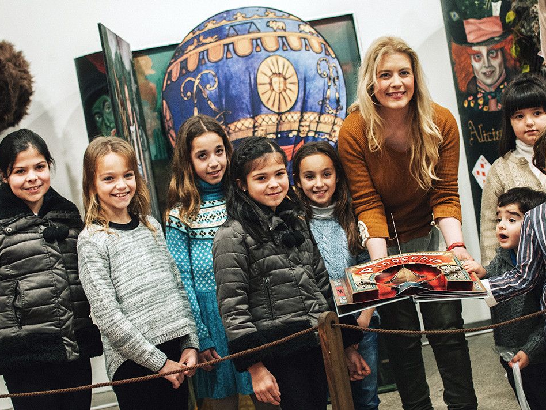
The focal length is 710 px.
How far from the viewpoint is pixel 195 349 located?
3.04m

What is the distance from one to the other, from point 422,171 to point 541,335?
862 mm

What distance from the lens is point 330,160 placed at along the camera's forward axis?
3.28m

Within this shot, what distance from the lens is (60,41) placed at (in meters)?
4.63

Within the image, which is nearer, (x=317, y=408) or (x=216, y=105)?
(x=317, y=408)

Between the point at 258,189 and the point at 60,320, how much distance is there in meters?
1.01

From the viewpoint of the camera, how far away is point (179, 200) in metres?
3.28

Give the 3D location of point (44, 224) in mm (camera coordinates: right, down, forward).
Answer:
(-997, 83, 3131)

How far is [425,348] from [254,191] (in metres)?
2.36

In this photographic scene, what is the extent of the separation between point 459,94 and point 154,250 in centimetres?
246

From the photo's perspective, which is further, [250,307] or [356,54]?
[356,54]

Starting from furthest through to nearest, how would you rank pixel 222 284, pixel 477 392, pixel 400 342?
pixel 477 392
pixel 400 342
pixel 222 284

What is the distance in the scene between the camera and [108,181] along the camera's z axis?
3.03 m

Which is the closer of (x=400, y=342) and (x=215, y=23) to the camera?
(x=400, y=342)

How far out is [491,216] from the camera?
10.8ft

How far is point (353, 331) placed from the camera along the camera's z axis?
292cm

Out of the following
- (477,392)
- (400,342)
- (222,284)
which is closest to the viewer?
(222,284)

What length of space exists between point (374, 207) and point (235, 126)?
3.84 ft

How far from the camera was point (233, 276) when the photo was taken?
273 centimetres

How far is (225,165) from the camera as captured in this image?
3.28 m

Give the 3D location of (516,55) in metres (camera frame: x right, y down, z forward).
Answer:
(1.47, -0.90, 4.25)

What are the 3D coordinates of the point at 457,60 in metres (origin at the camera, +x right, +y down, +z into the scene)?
(1.19, -0.93, 4.54)

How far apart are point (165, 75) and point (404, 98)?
170cm
